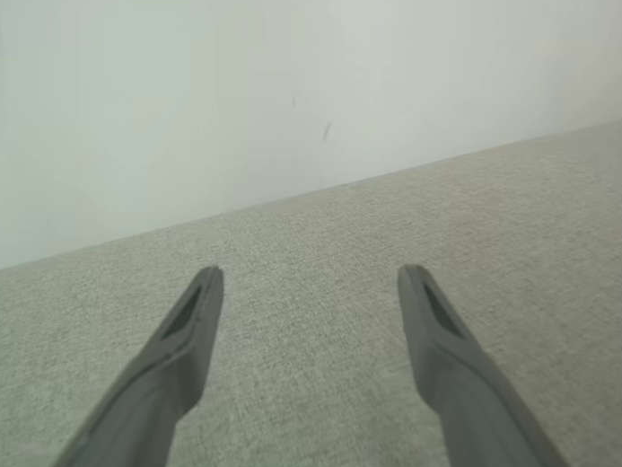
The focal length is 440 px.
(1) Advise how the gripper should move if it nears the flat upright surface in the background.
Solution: Slowly, without bumping it.
(2) The pale wall at 179,59 is how far from the point at 24,425, in cm?
Solution: 35.1
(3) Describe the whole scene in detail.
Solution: Two dark gripper fingers reach in from the bottom of the view, spread apart with nothing between them. Beneath them is a speckled grey surface that looks like carpet or fabric, with no objects resting on it. Behind it rises a plain, pale wall with a couple of faint marks, and the line where the two meet slopes up to the right.
(4) Report the depth value at the point at 18,339. I need it in cm.
Solution: 16.4
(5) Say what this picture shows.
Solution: An open, empty gripper is over a bare, speckled grey surface in front of a plain pale wall.
